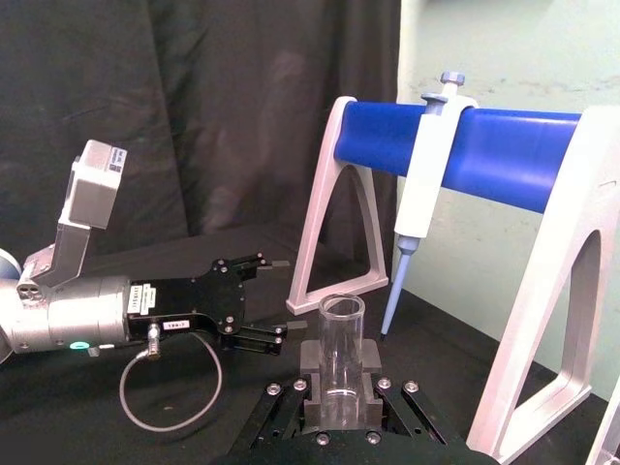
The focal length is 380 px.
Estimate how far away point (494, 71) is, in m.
0.67
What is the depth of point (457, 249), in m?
0.82
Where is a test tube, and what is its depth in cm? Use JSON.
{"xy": [341, 310], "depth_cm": 14.7}
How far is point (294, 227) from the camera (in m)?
0.81
